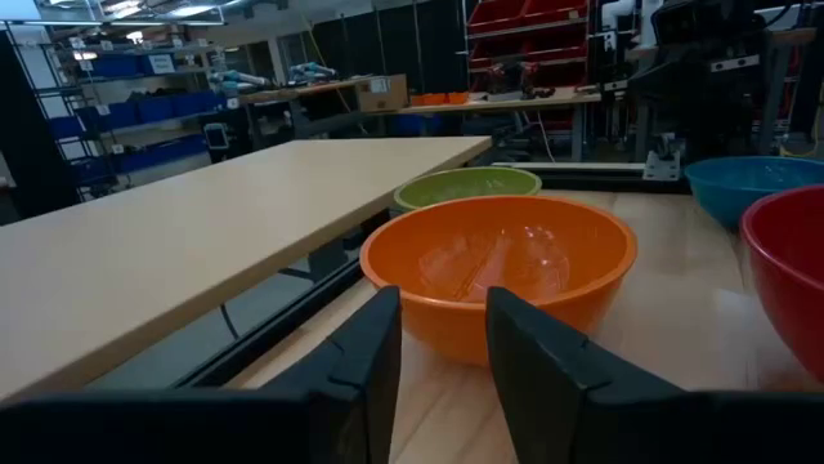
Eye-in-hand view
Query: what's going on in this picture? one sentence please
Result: a black gripper is pointed at some colourful bowls on a wooden surface, in a workshop or lab with shelves and bins in the background.
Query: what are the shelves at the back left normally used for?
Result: storing bins and supplies
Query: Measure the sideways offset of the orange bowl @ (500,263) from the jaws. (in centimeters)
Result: 7.5 centimeters right
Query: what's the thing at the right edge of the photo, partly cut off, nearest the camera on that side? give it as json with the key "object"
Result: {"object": "red bowl"}
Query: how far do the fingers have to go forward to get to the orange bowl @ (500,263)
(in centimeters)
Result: 29.3 centimeters
